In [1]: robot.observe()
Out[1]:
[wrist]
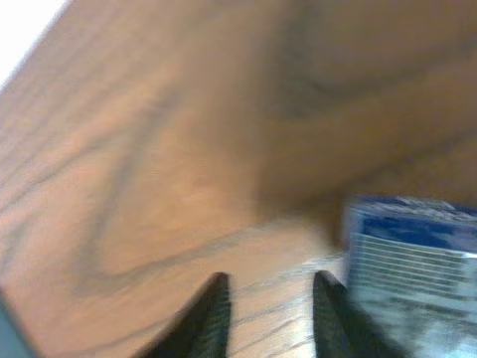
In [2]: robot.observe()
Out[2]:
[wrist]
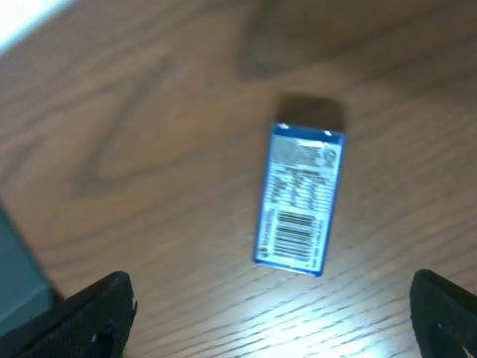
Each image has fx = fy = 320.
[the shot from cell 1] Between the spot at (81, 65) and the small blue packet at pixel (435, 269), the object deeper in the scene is the spot at (81, 65).
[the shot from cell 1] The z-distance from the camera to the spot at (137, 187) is 0.140 m.
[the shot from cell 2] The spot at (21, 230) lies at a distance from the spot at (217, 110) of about 0.172 m.
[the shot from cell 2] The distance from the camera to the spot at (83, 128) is 0.223 m.
